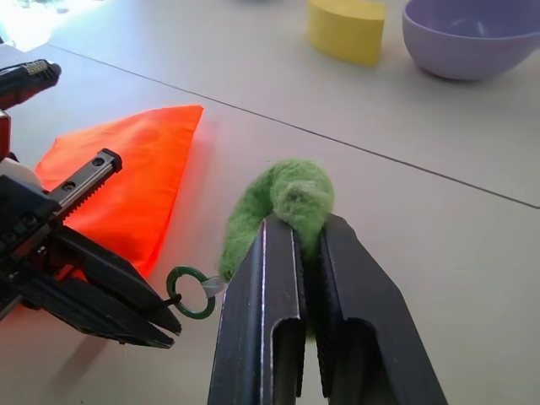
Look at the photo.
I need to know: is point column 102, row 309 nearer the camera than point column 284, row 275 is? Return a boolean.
False
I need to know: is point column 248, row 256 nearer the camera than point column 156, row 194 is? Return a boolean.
True
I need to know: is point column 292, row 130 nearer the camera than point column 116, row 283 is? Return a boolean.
False
